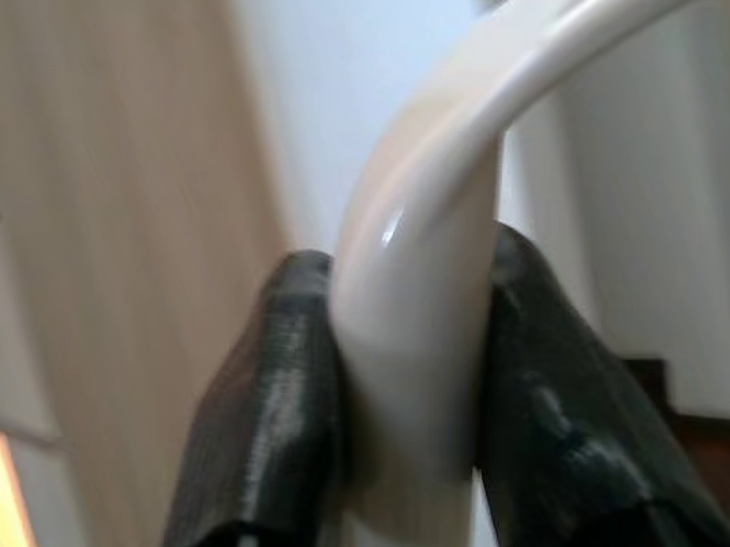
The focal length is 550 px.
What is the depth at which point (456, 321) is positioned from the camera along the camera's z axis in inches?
2.46

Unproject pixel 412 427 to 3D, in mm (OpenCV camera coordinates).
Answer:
(6, 19, 67)

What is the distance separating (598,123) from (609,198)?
113 mm

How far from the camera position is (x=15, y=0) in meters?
0.780

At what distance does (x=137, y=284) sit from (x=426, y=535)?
83.6 cm

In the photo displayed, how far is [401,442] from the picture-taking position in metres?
0.068

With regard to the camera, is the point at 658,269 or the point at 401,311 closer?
the point at 401,311

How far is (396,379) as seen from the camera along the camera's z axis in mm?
64

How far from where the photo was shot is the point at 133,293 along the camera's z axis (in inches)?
32.57

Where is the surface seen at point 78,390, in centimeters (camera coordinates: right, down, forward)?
(-41.5, 17.0, 77.8)

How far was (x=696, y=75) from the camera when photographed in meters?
0.819

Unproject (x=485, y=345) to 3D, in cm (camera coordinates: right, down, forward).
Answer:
(1.4, 0.9, 6.8)

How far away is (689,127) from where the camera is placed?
83.6 cm

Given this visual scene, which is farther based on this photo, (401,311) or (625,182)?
(625,182)

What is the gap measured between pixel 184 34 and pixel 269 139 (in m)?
0.210

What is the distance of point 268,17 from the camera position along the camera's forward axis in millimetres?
887

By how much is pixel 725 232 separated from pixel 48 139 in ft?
3.287

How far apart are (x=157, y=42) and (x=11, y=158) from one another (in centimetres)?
28.0

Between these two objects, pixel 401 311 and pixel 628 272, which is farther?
pixel 628 272

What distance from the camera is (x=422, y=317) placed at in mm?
61

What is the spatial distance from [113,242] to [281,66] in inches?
15.23
